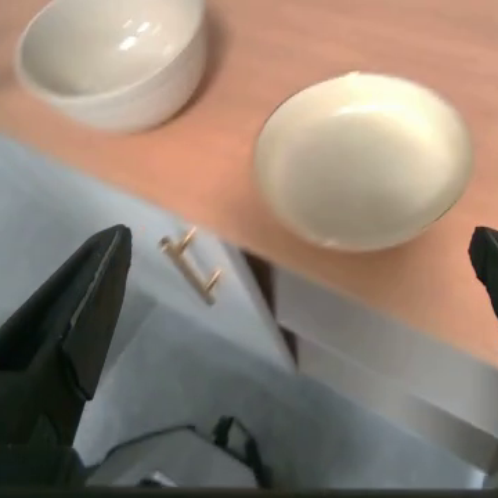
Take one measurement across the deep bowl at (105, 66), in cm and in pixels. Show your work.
Physical size ≈ 13.5 cm
Edge pixels: (17, 66), (205, 66)
Size in pixels = 205 - 17 = 188 px
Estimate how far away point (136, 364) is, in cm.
110.3
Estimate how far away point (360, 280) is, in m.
0.260
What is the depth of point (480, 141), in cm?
29.6
